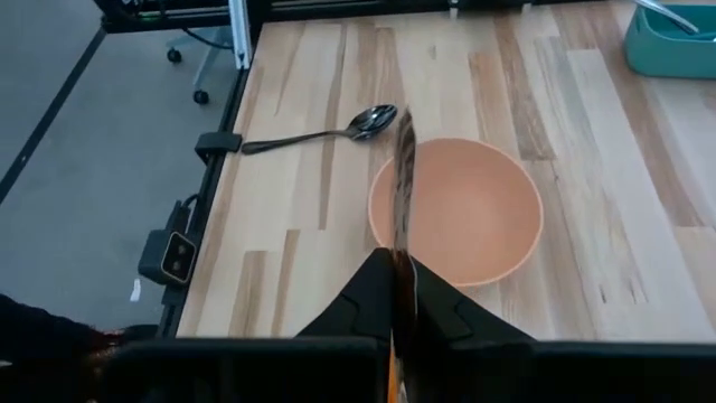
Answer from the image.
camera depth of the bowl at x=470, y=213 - 375 mm
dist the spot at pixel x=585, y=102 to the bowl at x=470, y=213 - 229 mm
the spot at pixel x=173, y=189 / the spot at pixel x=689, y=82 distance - 1588 mm
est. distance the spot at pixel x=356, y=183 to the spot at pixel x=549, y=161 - 224 mm
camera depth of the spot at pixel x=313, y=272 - 381 mm
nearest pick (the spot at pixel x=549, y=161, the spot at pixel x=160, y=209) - the spot at pixel x=549, y=161
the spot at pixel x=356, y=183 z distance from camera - 429 mm
